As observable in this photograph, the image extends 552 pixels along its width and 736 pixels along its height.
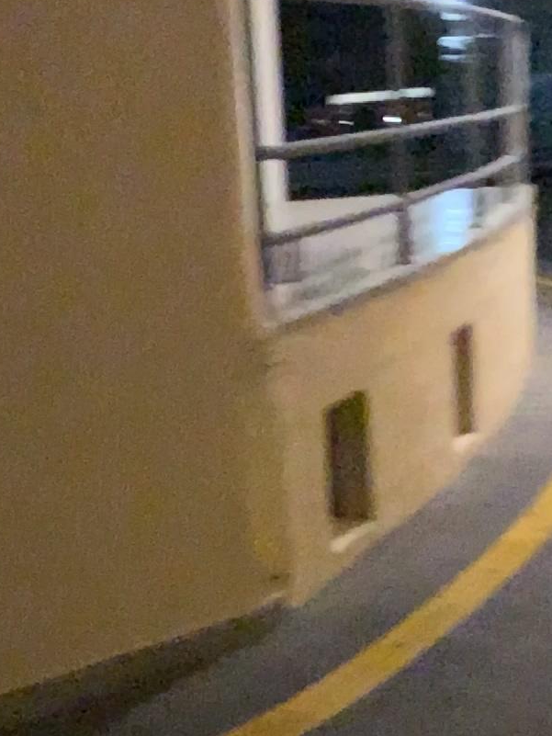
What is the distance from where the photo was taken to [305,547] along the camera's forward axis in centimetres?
473

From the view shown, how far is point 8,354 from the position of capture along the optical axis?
369 centimetres

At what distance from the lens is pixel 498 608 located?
4.21 metres

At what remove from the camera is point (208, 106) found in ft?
13.5

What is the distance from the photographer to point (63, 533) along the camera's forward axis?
3.86m

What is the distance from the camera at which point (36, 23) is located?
3.68 m

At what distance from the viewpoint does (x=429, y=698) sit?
361 centimetres

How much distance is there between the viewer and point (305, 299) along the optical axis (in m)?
5.02

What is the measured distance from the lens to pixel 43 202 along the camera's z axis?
373cm
